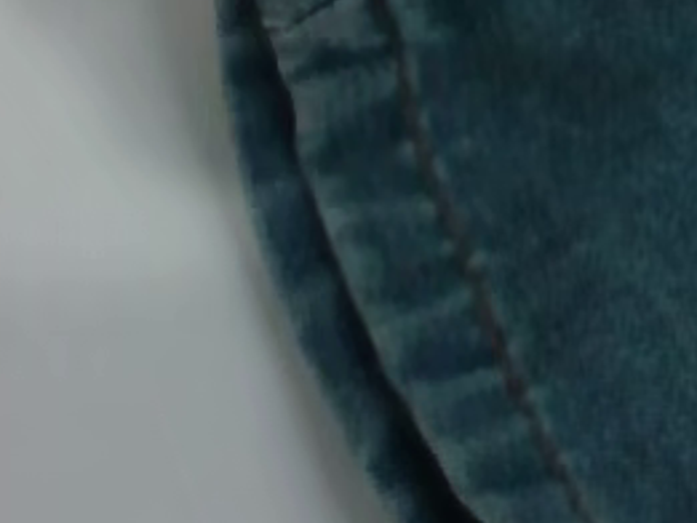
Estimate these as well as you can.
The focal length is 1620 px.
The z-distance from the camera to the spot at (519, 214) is 9 inches.
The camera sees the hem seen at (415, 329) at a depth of 9 inches.
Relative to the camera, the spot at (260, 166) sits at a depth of 9 inches.
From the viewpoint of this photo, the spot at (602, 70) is 9 inches away.
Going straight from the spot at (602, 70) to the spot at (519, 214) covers 1 inch.
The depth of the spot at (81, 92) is 9 inches.
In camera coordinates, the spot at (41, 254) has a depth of 9 inches.
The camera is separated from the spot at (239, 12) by 9 inches.
